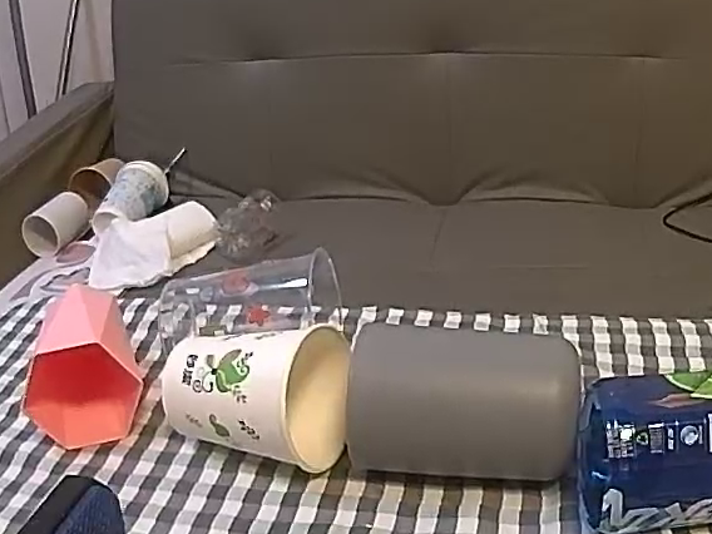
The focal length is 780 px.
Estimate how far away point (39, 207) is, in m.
1.087
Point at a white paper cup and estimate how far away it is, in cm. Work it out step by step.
Position in the image: (250, 391)
Endpoints: (249, 453), (256, 334)
Span in the image = √((256 - 249)² + (453 - 334)²) = 119 px
Actual span ≈ 5.7 cm
Distance from the camera = focal length × actual span / span in the image = 780 × 5.7 / 119 = 37.4 cm
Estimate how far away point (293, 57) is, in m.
1.190
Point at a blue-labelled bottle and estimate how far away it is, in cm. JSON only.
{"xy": [682, 448], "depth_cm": 30.1}
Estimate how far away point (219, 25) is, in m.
1.191
